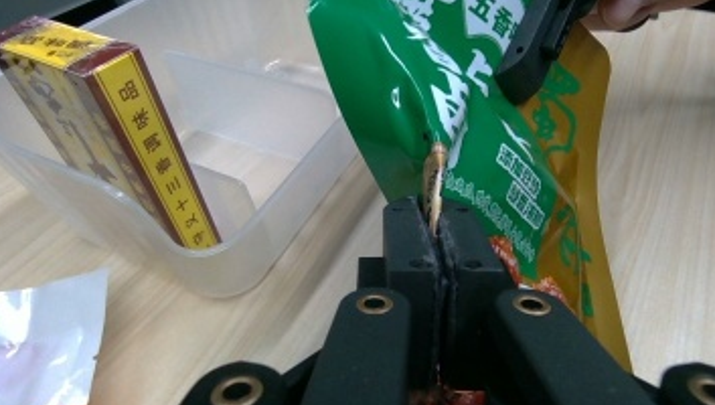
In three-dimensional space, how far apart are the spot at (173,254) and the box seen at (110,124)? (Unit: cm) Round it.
6 centimeters
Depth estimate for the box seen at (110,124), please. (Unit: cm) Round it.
16 centimeters
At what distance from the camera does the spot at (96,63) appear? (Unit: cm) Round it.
16 centimeters
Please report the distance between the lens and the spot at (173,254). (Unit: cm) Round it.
19 centimeters
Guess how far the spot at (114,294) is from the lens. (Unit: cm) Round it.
24 centimeters
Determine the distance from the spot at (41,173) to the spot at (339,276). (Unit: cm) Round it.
14 centimeters
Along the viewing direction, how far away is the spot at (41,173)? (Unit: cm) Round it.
19 centimeters
